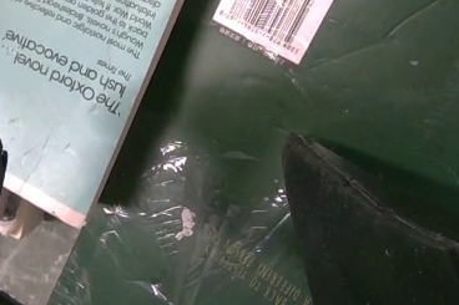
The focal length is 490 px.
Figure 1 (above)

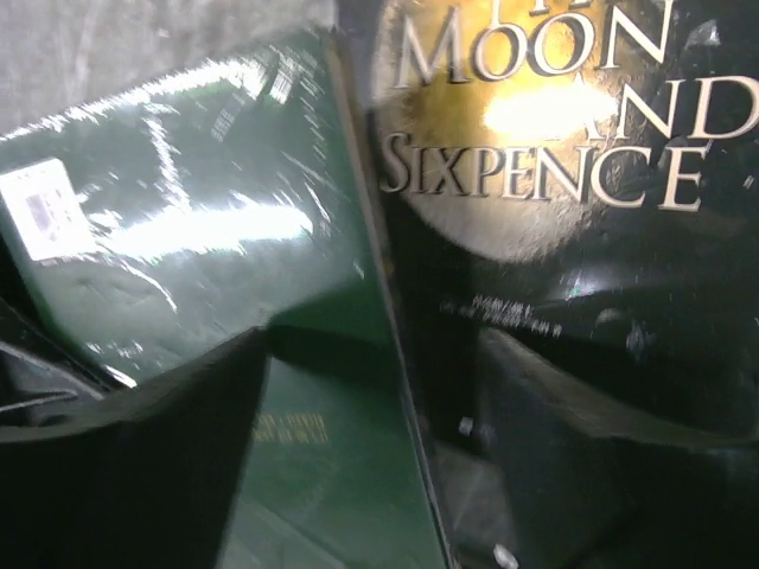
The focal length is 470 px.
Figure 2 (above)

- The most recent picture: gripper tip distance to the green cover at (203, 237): 6.1 cm
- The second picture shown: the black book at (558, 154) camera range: 13.3 cm
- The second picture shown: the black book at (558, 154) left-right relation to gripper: right
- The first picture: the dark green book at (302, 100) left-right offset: 5.3 cm right
